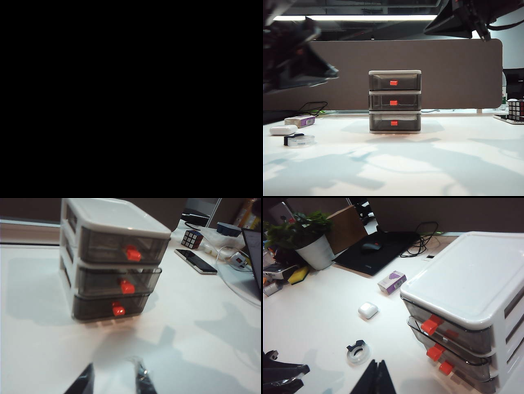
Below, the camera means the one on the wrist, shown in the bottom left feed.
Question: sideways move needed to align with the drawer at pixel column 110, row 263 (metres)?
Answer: left 0.025

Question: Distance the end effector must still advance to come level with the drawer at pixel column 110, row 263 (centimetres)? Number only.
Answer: 17.8

